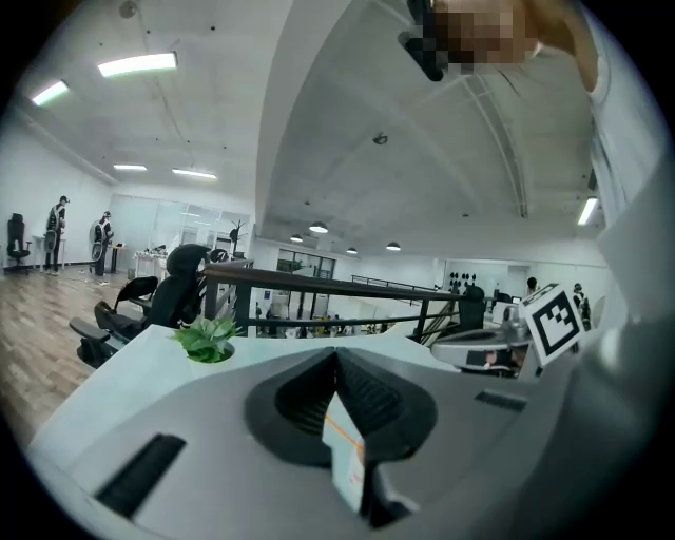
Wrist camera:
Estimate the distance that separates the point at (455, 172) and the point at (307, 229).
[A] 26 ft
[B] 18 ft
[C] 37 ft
B
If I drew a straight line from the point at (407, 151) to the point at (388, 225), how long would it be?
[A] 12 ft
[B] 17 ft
A
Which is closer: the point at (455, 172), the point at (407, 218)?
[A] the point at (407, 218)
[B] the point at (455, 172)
B
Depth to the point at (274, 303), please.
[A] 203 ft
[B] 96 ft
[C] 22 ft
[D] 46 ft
C
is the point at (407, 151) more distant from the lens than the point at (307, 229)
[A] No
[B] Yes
A
